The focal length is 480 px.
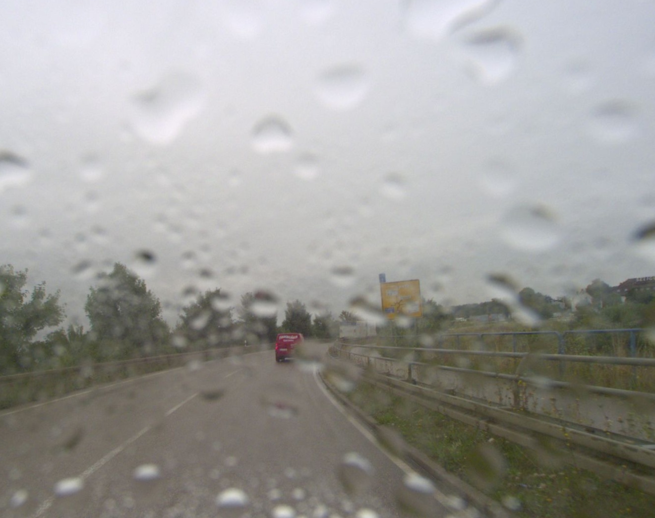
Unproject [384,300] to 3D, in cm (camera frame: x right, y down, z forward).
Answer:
(532, 426, 5031)

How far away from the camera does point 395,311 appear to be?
164ft

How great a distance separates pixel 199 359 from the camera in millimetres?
33545

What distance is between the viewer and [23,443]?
242 inches

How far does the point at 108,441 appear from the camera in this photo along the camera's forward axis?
258 inches

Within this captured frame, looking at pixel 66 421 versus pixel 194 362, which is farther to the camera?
pixel 194 362

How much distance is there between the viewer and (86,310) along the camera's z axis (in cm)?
3017

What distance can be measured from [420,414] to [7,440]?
22.1 ft

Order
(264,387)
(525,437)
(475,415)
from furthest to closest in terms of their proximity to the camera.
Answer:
(264,387), (475,415), (525,437)

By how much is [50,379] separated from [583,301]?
4551 centimetres

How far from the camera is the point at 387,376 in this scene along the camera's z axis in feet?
37.4

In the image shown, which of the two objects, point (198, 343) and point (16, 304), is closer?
point (16, 304)

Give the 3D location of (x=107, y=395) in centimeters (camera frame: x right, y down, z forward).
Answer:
(-616, 371, 1228)

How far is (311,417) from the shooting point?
933cm

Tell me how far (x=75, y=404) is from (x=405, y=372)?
25.2ft

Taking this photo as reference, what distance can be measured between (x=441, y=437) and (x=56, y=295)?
55.9 feet

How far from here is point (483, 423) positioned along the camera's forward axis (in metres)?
5.57

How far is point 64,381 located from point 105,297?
1779 cm

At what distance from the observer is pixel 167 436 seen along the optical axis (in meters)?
6.92

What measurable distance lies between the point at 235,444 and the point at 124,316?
996 inches

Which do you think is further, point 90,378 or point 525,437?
point 90,378

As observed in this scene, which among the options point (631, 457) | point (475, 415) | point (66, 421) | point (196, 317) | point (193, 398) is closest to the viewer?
point (631, 457)

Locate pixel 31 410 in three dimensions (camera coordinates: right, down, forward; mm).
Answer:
(-6657, 3289, 9459)
